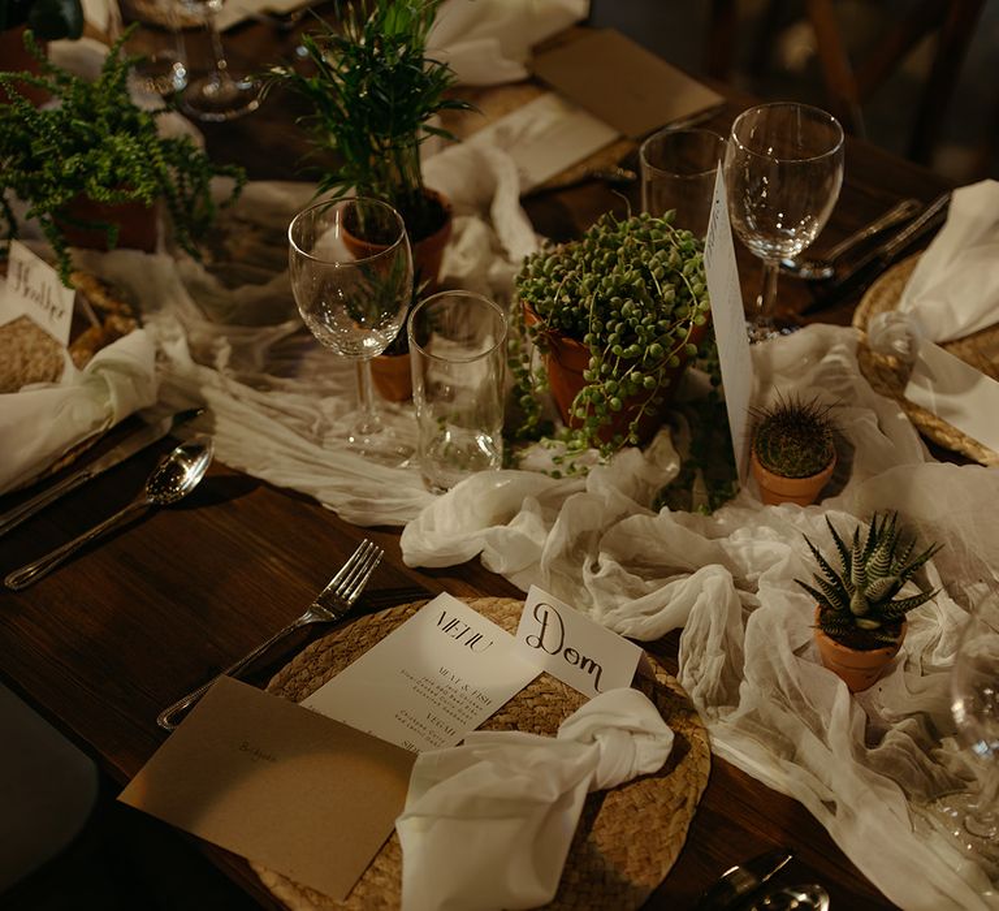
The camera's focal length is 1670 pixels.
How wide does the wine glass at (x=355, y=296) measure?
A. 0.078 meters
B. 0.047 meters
A.
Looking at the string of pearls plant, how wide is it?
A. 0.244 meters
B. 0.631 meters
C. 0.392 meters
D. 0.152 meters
D.
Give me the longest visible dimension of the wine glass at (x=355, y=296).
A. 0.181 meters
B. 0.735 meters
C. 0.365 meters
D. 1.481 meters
A.
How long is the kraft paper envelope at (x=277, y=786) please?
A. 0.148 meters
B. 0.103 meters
A.
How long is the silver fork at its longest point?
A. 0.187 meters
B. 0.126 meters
A.
